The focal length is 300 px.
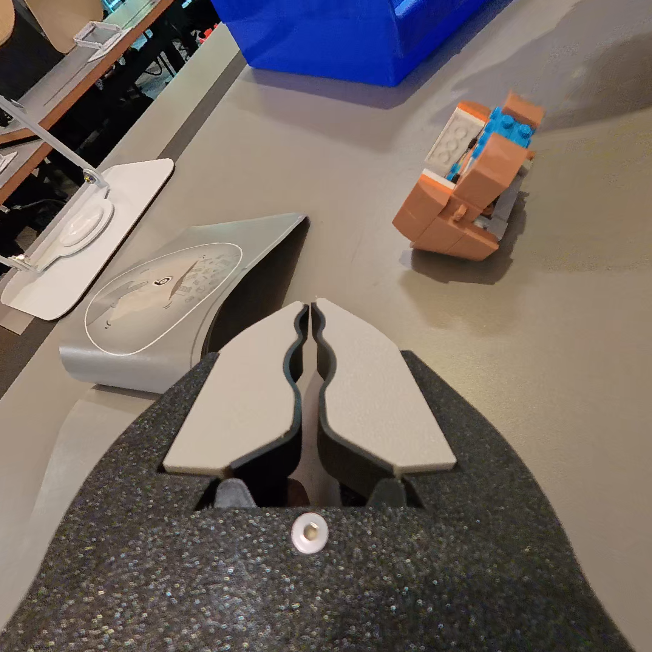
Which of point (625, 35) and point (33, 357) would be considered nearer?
point (625, 35)

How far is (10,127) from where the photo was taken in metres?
1.278

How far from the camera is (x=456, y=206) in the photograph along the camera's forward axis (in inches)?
5.57

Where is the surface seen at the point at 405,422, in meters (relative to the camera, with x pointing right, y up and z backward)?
(0.019, -0.023, -0.074)

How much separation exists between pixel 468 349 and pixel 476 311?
2.1cm

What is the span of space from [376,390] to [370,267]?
0.401 feet

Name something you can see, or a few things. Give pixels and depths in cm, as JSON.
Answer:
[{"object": "curved grey metal stand", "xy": [201, 277], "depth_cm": 17.8}, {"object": "grey table", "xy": [539, 394], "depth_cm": 13.2}, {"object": "white flat base plate", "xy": [130, 196], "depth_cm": 34.7}]

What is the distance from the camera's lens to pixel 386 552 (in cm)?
4.8

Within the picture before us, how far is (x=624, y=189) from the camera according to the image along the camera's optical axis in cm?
16.1

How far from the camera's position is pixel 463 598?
0.143 ft

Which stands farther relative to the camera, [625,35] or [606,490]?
[625,35]

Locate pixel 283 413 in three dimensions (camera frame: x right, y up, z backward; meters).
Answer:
(-0.010, -0.022, -0.075)

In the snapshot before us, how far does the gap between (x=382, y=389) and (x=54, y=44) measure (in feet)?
6.811

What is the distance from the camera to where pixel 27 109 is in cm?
135.0

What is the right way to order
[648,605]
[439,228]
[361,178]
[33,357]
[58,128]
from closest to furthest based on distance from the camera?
[648,605] → [439,228] → [361,178] → [33,357] → [58,128]

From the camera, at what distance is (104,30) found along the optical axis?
1.368m

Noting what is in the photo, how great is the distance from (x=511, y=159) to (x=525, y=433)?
10.9 cm

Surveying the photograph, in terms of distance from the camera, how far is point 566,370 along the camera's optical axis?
13.2 centimetres
